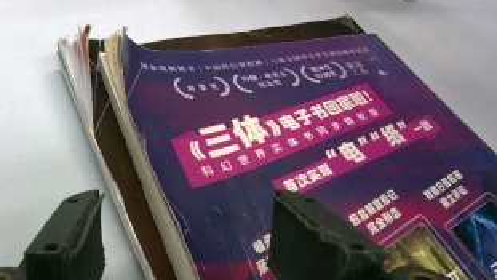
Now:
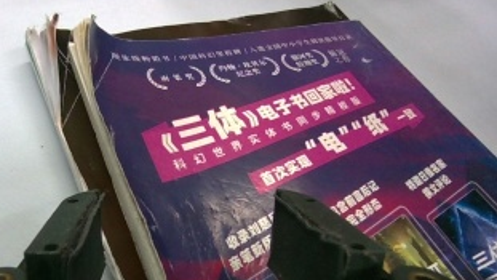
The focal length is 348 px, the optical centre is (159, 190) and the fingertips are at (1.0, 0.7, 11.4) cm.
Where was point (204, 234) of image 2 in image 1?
[232, 238]
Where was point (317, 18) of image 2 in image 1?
[334, 31]
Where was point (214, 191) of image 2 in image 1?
[241, 197]
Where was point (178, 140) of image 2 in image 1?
[205, 147]
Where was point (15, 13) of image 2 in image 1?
[45, 22]
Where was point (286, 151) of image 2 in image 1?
[308, 160]
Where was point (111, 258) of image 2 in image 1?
[143, 259]
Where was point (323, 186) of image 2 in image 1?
[344, 194]
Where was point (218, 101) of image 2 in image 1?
[241, 111]
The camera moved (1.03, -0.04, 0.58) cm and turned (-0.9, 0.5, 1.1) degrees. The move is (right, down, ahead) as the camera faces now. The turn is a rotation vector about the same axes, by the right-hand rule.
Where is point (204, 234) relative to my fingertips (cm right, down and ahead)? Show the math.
Match in image 1: (232, 238)
Lens distortion: small
With the camera's turn undone = (232, 238) rotated by (0.9, -0.5, -1.1) degrees = (230, 231)
Disparity in x = 230 - 204 = 26 px
Pixels from centre = 230 - 159 = 71 px
Depth = (focal length * move right - pixels from centre * move ahead) / disparity = (348 * 1.03 - 71 * 0.58) / 26 = (358.44 - 41.18) / 26 = 317.26 / 26 = 12.2 cm
Right of the camera = (x - centre x) * depth / focal length = (204 - 159) * 12.2 / 348 = 1.6 cm
Down from the camera = (y - centre y) * depth / focal length = (234 - 190) * 12.2 / 348 = 1.5 cm
From the fingertips = (right, down, depth) - fingertips = (1.6, 1.5, 12.2) - (1.0, 0.7, 11.4) = (0.6, 0.8, 0.8) cm
Between the fingers? maybe
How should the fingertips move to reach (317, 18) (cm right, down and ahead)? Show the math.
Match in image 1: (334, 31)
Lens distortion: small, but the parallax is too slight for a reliable depth
Depth ~ 23.2 cm
Right of the camera = (x - centre x) * depth / focal length = (317 - 159) * 23.2 / 348 = 10.5 cm
Down from the camera = (y - centre y) * depth / focal length = (18 - 190) * 23.2 / 348 = -11.5 cm
From the fingertips = (right, down, depth) - fingertips = (10.5, -11.5, 23.2) - (1.0, 0.7, 11.4) = (9.5, -12.2, 11.8) cm
Between the fingers? no
